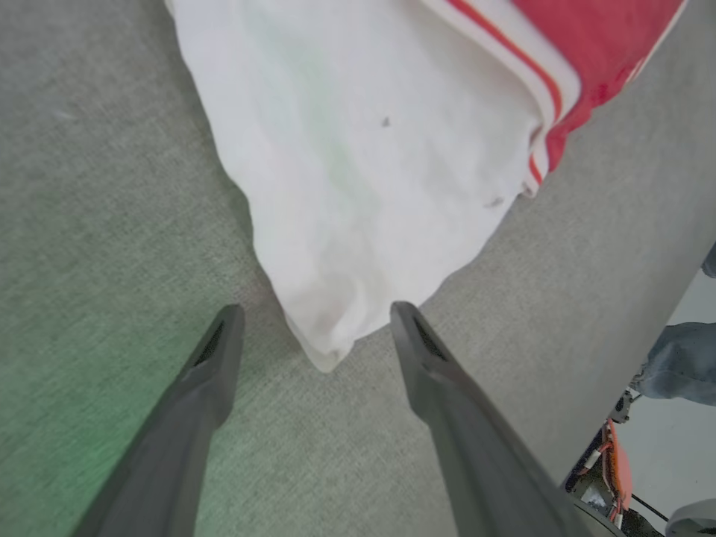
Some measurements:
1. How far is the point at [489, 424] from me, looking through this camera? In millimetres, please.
70 mm.
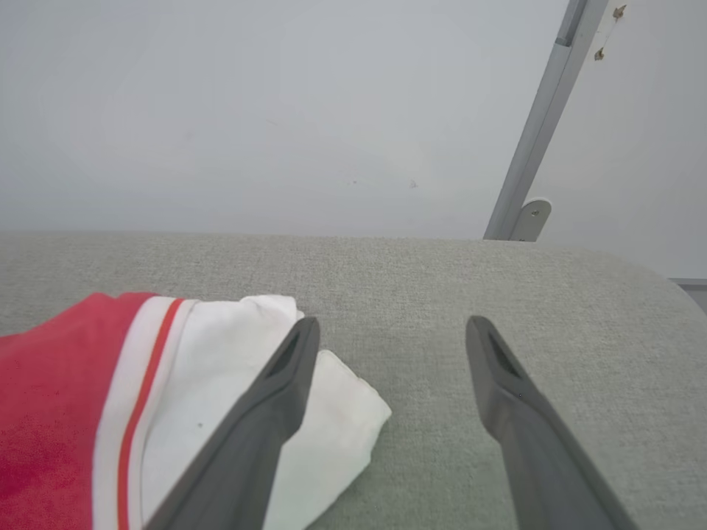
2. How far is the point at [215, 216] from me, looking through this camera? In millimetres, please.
433 mm.
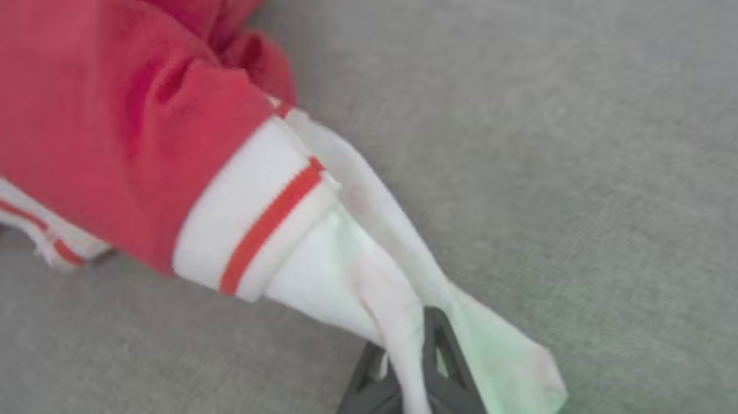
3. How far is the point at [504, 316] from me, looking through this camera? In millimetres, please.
137 mm.
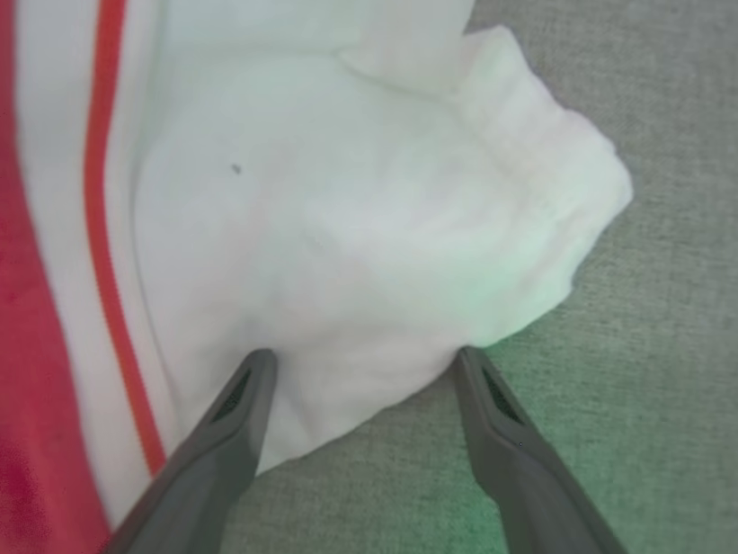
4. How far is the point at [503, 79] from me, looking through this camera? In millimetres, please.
104 mm.
